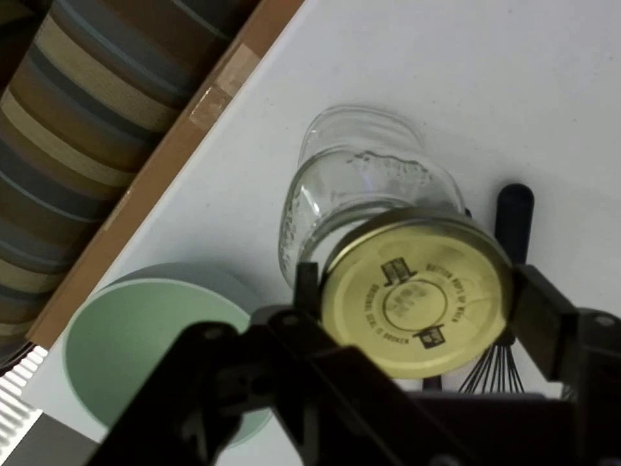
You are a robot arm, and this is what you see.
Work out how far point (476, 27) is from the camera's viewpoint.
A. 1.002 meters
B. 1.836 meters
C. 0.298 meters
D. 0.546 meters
C.
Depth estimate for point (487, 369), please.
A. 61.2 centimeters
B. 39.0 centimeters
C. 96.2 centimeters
B.
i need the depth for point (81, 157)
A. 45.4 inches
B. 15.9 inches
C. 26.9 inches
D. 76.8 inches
B.
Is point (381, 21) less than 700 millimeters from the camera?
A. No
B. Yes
B.
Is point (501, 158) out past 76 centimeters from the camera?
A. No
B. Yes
A.
